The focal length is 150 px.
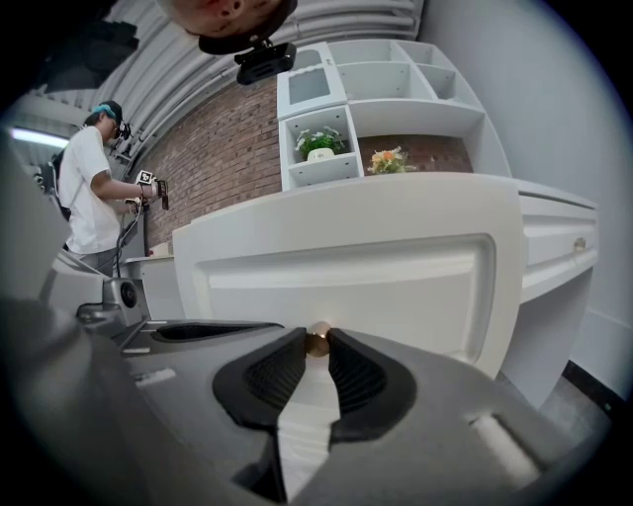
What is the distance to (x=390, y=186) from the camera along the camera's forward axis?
0.292ft

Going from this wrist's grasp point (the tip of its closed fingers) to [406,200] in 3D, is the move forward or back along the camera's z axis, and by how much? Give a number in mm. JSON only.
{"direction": "back", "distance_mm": 21}

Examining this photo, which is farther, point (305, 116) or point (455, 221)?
point (305, 116)

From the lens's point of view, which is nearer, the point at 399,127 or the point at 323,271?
the point at 323,271

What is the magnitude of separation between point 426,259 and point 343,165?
0.549 m

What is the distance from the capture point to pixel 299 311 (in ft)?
0.357

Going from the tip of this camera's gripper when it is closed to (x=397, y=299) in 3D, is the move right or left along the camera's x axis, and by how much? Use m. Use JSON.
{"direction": "right", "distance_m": 0.062}

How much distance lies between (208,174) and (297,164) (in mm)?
976

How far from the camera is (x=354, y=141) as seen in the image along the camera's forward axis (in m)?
0.449

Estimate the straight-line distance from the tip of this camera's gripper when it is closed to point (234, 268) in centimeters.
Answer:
7.7

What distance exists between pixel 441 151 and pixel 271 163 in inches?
41.73

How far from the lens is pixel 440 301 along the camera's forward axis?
88mm

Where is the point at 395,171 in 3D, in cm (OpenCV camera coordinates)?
(27.9, -29.7, 46.9)

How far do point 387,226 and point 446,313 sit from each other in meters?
0.081

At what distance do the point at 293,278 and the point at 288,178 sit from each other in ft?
1.695

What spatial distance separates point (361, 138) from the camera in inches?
28.35

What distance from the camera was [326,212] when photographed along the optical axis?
9.9cm

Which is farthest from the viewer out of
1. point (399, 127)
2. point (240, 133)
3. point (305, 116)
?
point (240, 133)

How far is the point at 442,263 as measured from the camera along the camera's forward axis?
0.089m

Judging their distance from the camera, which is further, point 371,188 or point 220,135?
point 220,135

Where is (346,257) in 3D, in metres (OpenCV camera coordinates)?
(0.020, 0.003, 0.102)

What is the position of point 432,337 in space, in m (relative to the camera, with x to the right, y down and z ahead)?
(0.089, 0.066, 0.091)

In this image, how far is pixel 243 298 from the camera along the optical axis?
4.66 inches

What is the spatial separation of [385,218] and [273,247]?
80 millimetres

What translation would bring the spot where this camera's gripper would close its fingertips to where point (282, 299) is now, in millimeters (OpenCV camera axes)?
(-21, -17, 5)

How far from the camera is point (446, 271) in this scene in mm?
87

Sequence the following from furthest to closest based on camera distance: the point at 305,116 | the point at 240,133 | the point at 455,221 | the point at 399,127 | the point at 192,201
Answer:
the point at 192,201 → the point at 240,133 → the point at 399,127 → the point at 305,116 → the point at 455,221
